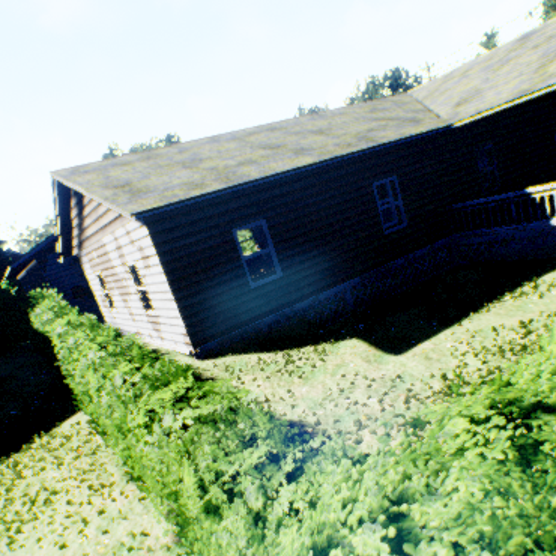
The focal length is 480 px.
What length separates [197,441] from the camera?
17.4 ft

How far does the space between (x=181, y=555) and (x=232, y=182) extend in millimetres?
8385

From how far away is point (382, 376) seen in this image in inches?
363

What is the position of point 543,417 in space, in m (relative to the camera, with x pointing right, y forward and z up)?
(1.86, 3.20, -0.97)

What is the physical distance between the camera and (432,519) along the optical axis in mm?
2451

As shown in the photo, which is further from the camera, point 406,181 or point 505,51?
point 505,51

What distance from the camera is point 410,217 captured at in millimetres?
16004

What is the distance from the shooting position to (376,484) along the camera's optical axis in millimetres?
2881

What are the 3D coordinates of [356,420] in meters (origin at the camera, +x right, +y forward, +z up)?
(1.32, 7.71, -2.38)

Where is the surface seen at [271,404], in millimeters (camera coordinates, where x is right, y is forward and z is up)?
(-127, 9191, -2517)

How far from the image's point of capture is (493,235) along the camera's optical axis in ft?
51.2

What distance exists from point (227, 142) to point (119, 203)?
21.7 feet

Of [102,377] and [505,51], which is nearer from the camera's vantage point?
[102,377]

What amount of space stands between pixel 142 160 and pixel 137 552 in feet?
40.1

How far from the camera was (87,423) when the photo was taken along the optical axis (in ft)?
33.2

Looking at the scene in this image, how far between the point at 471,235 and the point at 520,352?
27.3ft

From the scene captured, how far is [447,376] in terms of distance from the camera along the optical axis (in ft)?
27.1

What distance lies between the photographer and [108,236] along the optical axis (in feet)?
49.3

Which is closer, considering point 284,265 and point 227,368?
point 227,368

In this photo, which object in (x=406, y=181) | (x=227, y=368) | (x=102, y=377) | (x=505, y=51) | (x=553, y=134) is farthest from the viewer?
(x=553, y=134)

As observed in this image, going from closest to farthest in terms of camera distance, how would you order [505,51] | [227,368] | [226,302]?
[227,368]
[226,302]
[505,51]

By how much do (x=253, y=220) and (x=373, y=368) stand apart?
17.9ft

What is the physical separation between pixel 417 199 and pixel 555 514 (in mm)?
14784
